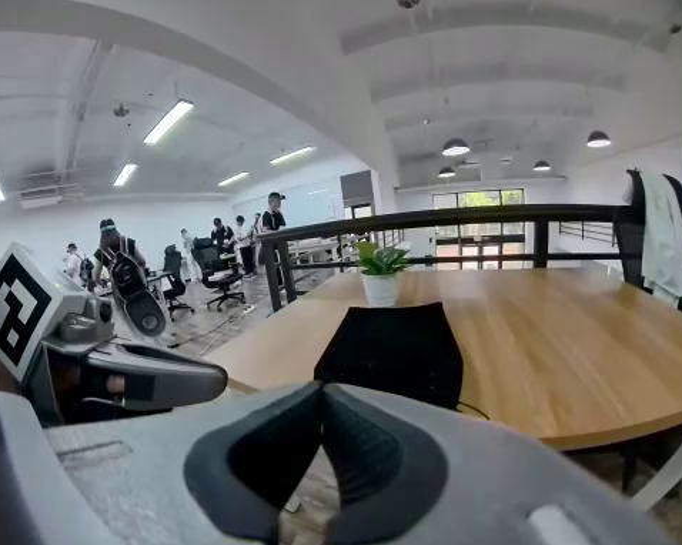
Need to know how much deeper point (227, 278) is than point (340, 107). About 0.73 meters
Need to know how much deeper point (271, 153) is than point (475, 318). About 4.30 meters
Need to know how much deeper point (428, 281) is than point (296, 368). About 0.41 meters
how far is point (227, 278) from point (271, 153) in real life About 3.44 meters
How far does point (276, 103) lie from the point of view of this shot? About 1.58 meters
